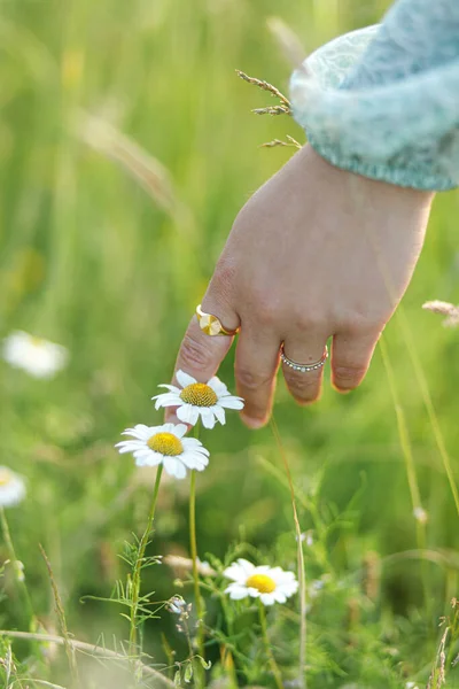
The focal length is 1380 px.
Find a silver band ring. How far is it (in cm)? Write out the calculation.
Pixel: (303, 365)
Opposite edges: (280, 357), (324, 363)
Span in the image = sqrt((324 - 280)^2 + (363 - 357)^2) = 44 px
Physical span ≈ 2.0 cm
Distance from the camera = focal length * physical span / span in the image = 1380 * 2.0 / 44 = 62.7 cm
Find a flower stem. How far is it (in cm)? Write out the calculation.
Pixel: (196, 578)
Opposite edges: (192, 472), (199, 686)
Span in the image = sqrt((199 - 192)^2 + (686 - 472)^2) = 214 px
Physical span ≈ 8.8 cm
Distance from the camera = focal length * physical span / span in the image = 1380 * 8.8 / 214 = 56.7 cm
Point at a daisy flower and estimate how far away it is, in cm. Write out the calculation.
Pixel: (165, 448)
Opposite edges: (118, 442), (208, 459)
Span in the image = sqrt((208 - 118)^2 + (459 - 442)^2) = 92 px
Physical span ≈ 3.7 cm
Distance from the camera = focal length * physical span / span in the image = 1380 * 3.7 / 92 = 55.5 cm
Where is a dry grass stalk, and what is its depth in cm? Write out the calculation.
Pixel: (61, 618)
Opposite edges: (39, 543), (76, 681)
Span in the image = sqrt((76 - 39)^2 + (681 - 543)^2) = 143 px
Physical span ≈ 5.5 cm
Distance from the camera = focal length * physical span / span in the image = 1380 * 5.5 / 143 = 53.1 cm
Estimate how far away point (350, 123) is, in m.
0.568
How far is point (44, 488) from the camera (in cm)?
81.1
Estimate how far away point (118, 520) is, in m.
0.800
